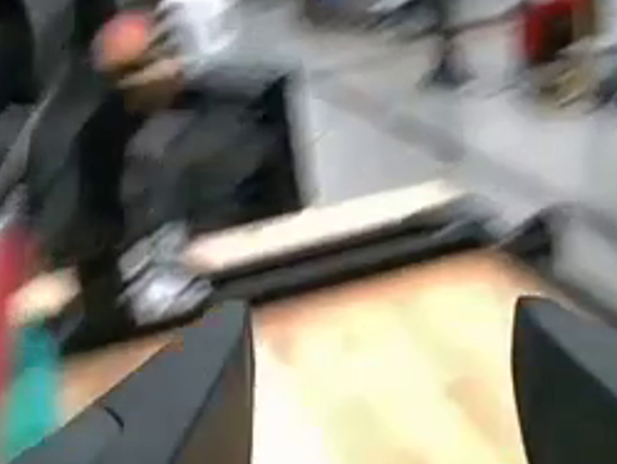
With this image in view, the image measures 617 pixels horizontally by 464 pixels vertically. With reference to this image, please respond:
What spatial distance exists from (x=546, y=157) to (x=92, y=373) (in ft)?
10.169

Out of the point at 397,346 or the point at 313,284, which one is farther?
the point at 313,284

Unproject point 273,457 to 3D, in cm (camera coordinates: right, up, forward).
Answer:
(-2.3, -15.2, 54.5)

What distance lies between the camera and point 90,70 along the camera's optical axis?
263mm

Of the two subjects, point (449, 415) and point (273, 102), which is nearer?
point (273, 102)

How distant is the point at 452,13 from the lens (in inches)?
190.26

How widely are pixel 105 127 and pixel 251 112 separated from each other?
0.178 feet

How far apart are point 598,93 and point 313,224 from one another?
3.573 meters

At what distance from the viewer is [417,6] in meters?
5.157

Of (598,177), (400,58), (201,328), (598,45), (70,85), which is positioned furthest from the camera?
(400,58)

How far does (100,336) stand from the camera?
714 millimetres

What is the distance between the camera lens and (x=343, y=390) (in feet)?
1.982

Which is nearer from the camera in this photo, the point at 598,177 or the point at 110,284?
the point at 110,284

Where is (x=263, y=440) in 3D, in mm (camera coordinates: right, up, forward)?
(-31, -145, 564)

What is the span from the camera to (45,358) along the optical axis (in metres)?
0.581

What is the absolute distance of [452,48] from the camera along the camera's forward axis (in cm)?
482.7

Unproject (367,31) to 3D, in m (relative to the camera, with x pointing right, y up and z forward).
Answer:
(0.393, 1.333, 5.300)

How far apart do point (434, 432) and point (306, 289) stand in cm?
24.2

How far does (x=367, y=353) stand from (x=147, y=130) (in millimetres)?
402

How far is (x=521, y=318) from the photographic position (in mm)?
103

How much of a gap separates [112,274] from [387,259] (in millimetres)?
255

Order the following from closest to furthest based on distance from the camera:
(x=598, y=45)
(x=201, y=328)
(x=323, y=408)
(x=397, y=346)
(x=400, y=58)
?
(x=201, y=328), (x=323, y=408), (x=397, y=346), (x=598, y=45), (x=400, y=58)

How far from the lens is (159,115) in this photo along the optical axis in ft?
0.928
